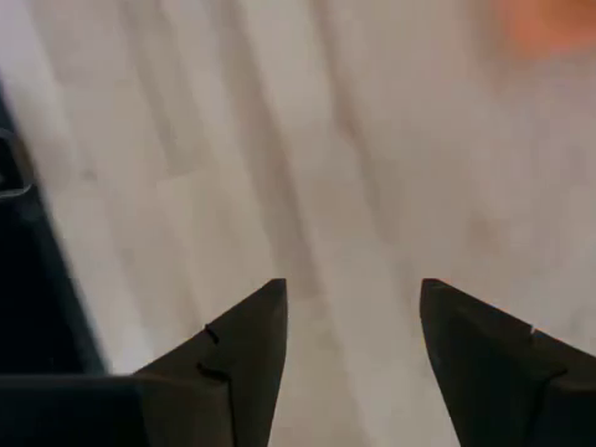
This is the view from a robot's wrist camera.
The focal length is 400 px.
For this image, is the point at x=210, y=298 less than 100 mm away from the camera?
no
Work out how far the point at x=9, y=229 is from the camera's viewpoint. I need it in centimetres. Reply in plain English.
The point at x=9, y=229 appears at a camera distance of 30.4 cm.
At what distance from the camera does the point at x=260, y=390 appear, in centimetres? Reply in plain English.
Along the camera's viewing axis, the point at x=260, y=390 is 7.5 cm out.
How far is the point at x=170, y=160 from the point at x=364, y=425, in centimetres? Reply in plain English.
A string stretched from the point at x=170, y=160 to the point at x=364, y=425 would measure 21.6 cm.
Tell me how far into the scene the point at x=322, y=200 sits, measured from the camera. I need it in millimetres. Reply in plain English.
The distance from the camera to the point at x=322, y=200 is 242 mm.
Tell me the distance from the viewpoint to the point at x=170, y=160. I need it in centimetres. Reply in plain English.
The estimated depth of the point at x=170, y=160 from the camera is 26.1 cm.
